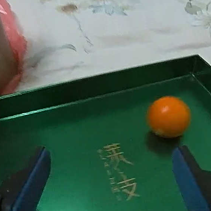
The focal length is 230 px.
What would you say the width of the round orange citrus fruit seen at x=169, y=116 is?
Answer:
4.3 centimetres.
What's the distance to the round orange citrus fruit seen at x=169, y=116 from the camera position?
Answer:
20.7 centimetres.
